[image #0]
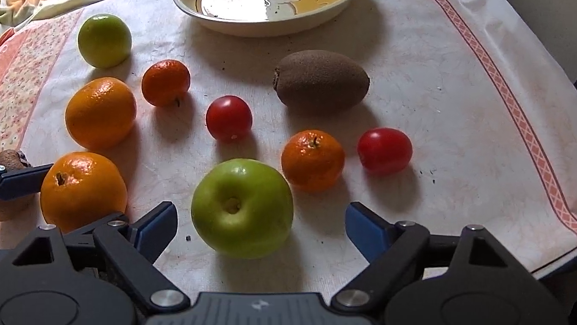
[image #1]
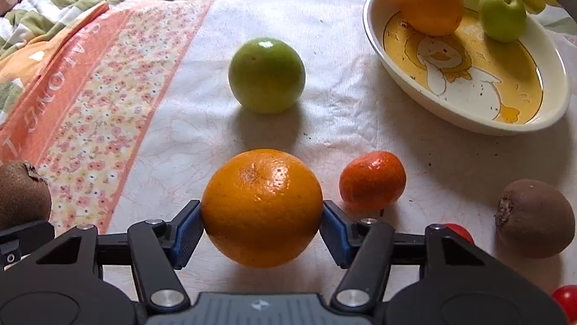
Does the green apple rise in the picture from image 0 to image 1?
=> Yes
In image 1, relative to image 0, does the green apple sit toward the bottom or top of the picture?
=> Top
